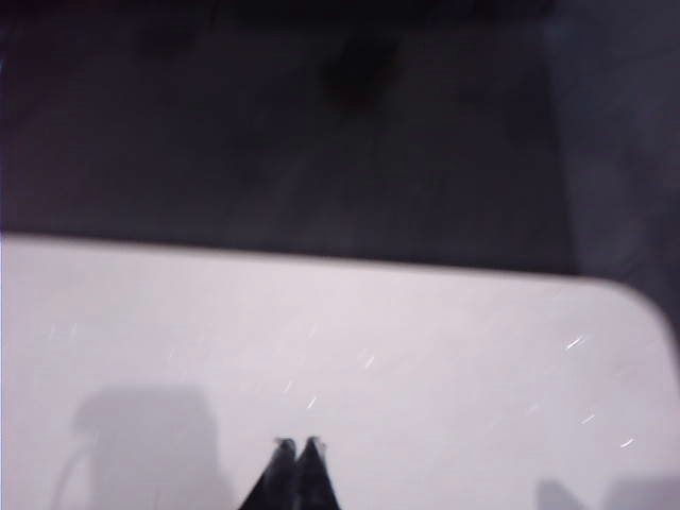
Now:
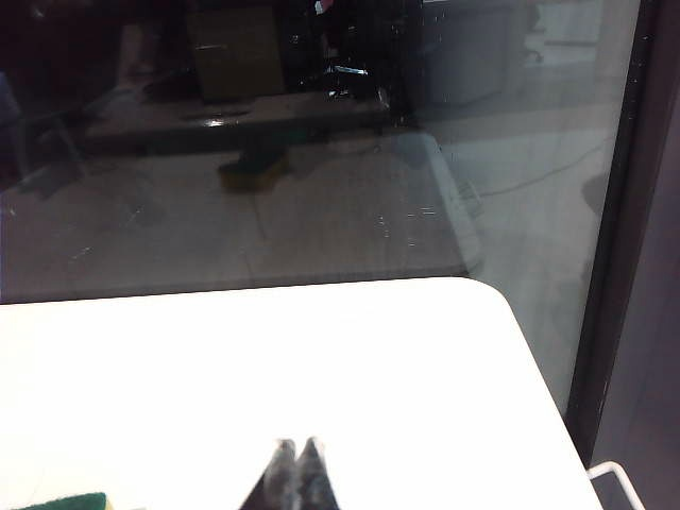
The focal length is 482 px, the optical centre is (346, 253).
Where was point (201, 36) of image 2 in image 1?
out of view
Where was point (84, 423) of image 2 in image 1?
[203, 424]
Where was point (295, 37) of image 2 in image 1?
out of view
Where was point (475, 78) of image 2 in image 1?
out of view
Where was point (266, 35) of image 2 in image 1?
out of view
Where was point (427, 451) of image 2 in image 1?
out of view
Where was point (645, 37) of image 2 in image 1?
out of view
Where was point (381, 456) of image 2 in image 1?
out of view
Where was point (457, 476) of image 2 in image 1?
out of view
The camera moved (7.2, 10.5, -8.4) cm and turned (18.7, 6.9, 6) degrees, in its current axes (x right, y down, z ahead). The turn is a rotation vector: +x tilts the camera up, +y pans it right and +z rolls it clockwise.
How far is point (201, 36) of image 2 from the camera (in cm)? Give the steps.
Same point in image 1: out of view, so can't triangulate
Estimated depth ~ 38.5 cm
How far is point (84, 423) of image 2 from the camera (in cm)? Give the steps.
Same point in image 1: (203, 424)
Lens distortion: small
Corrected for the turn = (203, 424) rotated by (-18.7, -6.9, -6) degrees = (132, 671)
Shift in y = 671 - 423 = 248 px
Pixels from centre = 671 - 253 = 418 px
Depth = (focal length * move down - pixels from centre * move ahead) / shift = (482 * 10.5 - 418 * (-8.4)) / 248 = (5061 - (-3511.2)) / 248 = 8572.2 / 248 = 34.6 cm
